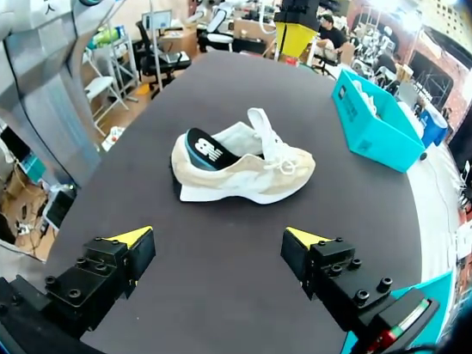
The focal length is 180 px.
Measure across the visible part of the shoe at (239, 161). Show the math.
Real size ≈ 14.3 cm
Endpoints: (228, 128), (254, 201)
Apparent size = √((254 - 228)² + (201 - 128)²) = 77 px
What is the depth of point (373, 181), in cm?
38.2
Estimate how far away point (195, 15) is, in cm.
326.3
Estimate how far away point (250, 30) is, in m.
2.06
